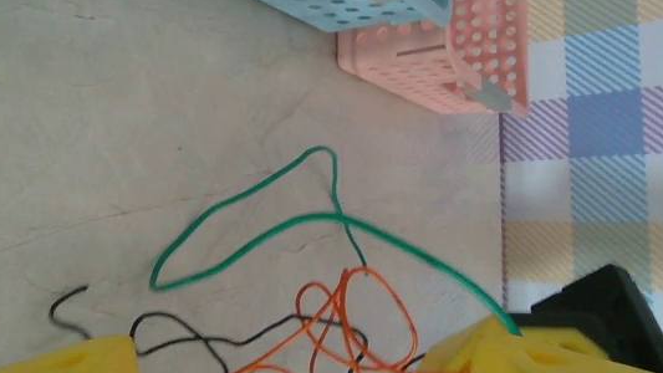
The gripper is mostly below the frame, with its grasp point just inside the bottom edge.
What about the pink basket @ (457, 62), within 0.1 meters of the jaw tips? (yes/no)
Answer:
no
